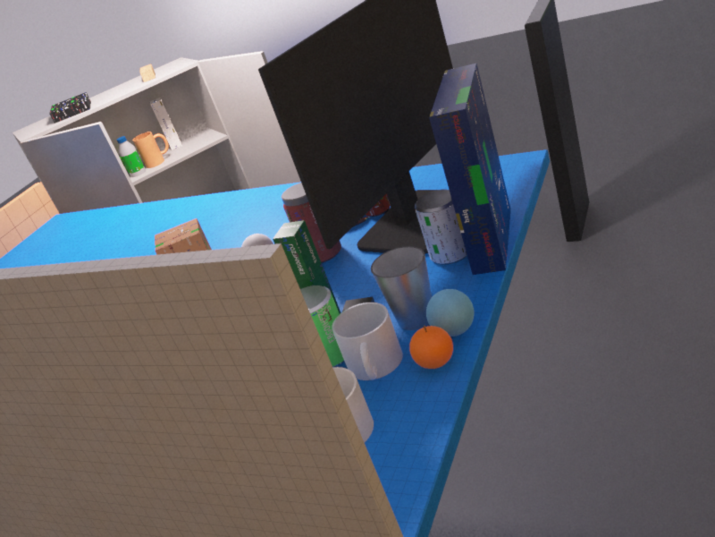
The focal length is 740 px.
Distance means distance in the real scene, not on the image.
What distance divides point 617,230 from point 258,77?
145.4cm

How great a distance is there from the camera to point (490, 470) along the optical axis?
201.0cm

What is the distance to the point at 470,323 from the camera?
1.06 meters

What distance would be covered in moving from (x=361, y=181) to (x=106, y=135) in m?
1.17

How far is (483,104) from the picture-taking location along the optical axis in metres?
1.23

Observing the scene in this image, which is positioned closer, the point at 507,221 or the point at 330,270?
the point at 507,221

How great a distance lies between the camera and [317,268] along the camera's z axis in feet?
3.76

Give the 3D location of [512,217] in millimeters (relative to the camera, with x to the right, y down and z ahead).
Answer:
(279, -93, 1331)

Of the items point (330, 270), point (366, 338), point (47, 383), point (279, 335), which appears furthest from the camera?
point (330, 270)

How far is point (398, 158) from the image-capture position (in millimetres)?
1350

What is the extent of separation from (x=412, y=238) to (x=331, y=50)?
0.37 meters

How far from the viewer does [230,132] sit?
8.391 feet

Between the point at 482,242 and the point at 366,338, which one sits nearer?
the point at 366,338

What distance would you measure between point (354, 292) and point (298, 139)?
292 mm

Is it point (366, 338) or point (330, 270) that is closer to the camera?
point (366, 338)

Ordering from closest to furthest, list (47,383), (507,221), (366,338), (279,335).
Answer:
(279,335) → (47,383) → (366,338) → (507,221)

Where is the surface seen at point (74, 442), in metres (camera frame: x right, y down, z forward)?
(-0.321, 0.197, 0.838)

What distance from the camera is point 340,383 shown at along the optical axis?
1.00 m

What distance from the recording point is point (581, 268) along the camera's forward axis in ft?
8.74

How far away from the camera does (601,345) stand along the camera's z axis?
2.29 metres

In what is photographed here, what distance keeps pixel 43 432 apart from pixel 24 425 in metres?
0.03

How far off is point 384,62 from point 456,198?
0.32 m

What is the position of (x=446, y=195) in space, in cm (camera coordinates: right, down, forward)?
(14.8, -12.2, 123.4)
